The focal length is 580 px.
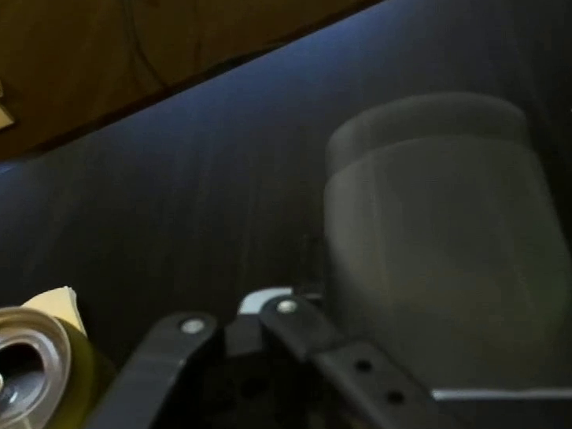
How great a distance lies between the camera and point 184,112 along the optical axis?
1.501 ft

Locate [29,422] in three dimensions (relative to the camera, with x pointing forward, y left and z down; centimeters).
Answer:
(16.0, 6.7, 5.4)

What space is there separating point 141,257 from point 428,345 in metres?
0.289

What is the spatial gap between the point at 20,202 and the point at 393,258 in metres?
0.385

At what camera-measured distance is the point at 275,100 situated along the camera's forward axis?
43.6cm

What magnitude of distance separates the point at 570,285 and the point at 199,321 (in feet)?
0.272

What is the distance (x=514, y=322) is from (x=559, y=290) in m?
0.016

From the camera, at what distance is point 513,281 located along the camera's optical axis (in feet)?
0.403

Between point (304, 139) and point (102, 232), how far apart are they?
0.150 metres

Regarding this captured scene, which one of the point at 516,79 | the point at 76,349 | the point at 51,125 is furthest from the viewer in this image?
the point at 51,125

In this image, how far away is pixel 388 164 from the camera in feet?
0.482

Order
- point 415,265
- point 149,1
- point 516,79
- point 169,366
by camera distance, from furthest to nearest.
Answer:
point 149,1, point 516,79, point 415,265, point 169,366

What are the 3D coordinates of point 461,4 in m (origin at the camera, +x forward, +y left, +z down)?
(0.445, -0.140, -0.168)

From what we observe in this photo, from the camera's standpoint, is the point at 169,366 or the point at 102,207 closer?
the point at 169,366

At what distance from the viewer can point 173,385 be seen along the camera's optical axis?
0.326ft

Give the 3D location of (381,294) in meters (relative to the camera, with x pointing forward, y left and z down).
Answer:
(0.128, -0.022, 0.018)

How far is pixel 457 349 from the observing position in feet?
0.380

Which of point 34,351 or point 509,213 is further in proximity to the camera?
point 34,351

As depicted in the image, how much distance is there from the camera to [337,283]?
14.0cm

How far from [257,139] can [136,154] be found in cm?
9.5

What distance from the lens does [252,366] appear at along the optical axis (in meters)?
0.116

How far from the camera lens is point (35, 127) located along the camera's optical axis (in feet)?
3.337
